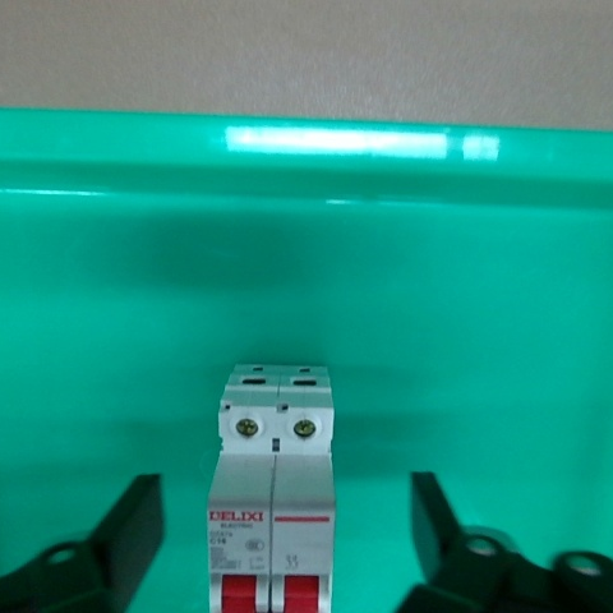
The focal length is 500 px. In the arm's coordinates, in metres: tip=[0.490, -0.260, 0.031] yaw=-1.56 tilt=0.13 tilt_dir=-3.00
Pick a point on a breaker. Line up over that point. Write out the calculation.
Breaker: pixel (271, 501)
Spot straight below the gripper: (285, 488)
Offset right in the image ≈ -0.003 m
Offset up in the image ≈ 0.013 m, ignoring height (the point only appears below the landing spot because of the viewpoint)
Image right, in the arm's axes = (cos(yaw), sin(yaw)) = (cos(-1.56), sin(-1.56)) = (0.011, -1.000)
Image up, in the arm's axes = (-sin(yaw), cos(yaw)) = (1.000, 0.011)
Move = offset right × image right + offset up × image up = -0.003 × (0.011, -1.000) + 0.013 × (1.000, 0.011) = (0.013, 0.003) m
New position = tip + move = (0.490, -0.260) + (0.013, 0.003) = (0.503, -0.257) m
Distance to move = √(0.013² + 0.003²) = 0.013 m
Lined up before the move (within 0.02 m)? 0.013 < 0.02, so yes
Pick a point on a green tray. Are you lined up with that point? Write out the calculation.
Green tray: pixel (503, 293)
Spot straight below the gripper: (285, 488)
Offset right in the image ≈ 0.083 m
Offset up in the image ≈ 0.057 m
Image right, in the arm's axes = (cos(yaw), sin(yaw)) = (cos(-1.56), sin(-1.56)) = (0.011, -1.000)
Image up, in the arm's axes = (-sin(yaw), cos(yaw)) = (1.000, 0.011)
Move = offset right × image right + offset up × image up = 0.083 × (0.011, -1.000) + 0.057 × (1.000, 0.011) = (0.058, -0.082) m
New position = tip + move = (0.490, -0.260) + (0.058, -0.082) = (0.548, -0.342) m
Distance to move = √(0.058² + (-0.082)²) = 0.100 m
Lined up (within 0.02 m)? 0.100 ≥ 0.02, so no
